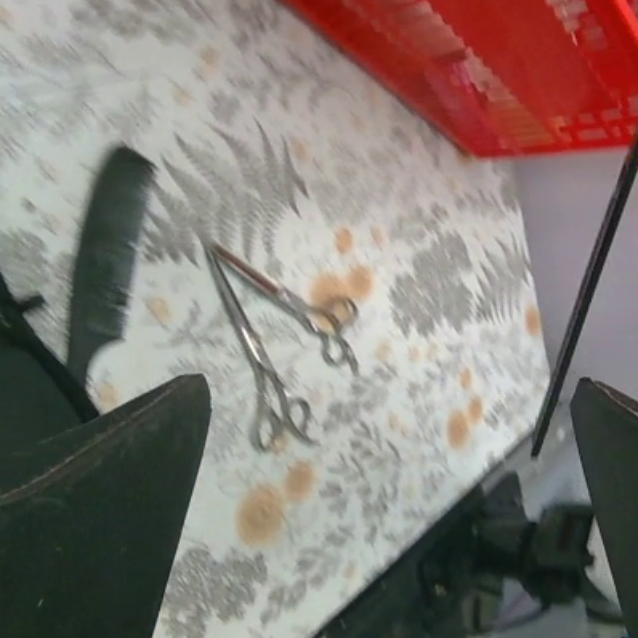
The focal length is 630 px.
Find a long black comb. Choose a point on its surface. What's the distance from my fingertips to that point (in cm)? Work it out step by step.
Where the fingertips would meet: pixel (390, 391), depth ~ 14.9 cm
Long black comb: pixel (108, 249), depth ~ 36.5 cm
Forward = object depth - fingertip depth = 36.5 - 14.9 = 21.6 cm
Right of the fingertips ~ -16.7 cm
Down from the fingertips ~ -5.6 cm
Straight-line distance = sqrt(forward**2 + right**2 + down**2) = sqrt(21.6**2 + (-16.7)**2 + (-5.6)**2) = 27.9 cm
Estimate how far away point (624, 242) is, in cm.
76.6
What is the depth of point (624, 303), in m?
0.789
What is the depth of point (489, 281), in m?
0.718
